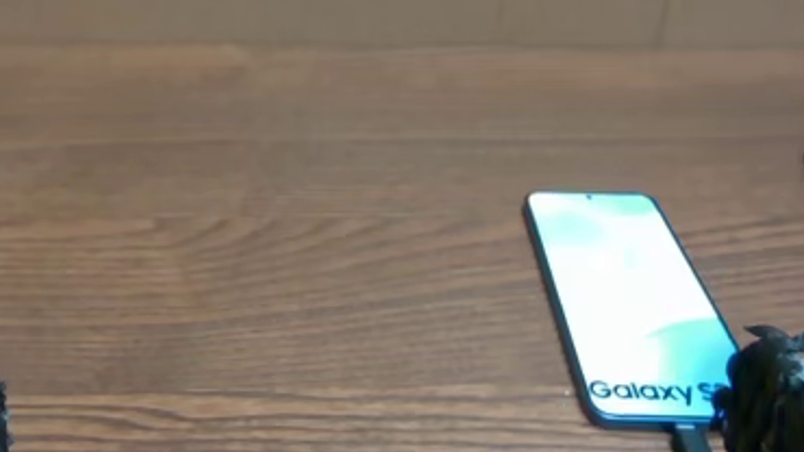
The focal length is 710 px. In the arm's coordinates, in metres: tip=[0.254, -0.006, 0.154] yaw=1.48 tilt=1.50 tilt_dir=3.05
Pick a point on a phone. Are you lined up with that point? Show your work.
Phone: at (642, 327)
Spot straight below the gripper: below the picture
Offset right in the picture ≈ 0.140 m
Offset up in the picture ≈ 0.170 m
Picture right, in the arm's axes = (cos(yaw), sin(yaw)) = (cos(1.48), sin(1.48)) = (0.091, 0.996)
Picture up, in the arm's axes = (-sin(yaw), cos(yaw)) = (-0.996, 0.091)
Move = offset right · picture right + offset up · picture up = 0.140 · (0.091, 0.996) + 0.170 · (-0.996, 0.091) = (-0.157, 0.155) m
New position = tip + move = (0.254, -0.006) + (-0.157, 0.155) = (0.097, 0.149) m
Length of the move = √((-0.157)² + 0.155²) = 0.221 m
Lined up (within 0.02 m)? 0.221 ≥ 0.02, so no
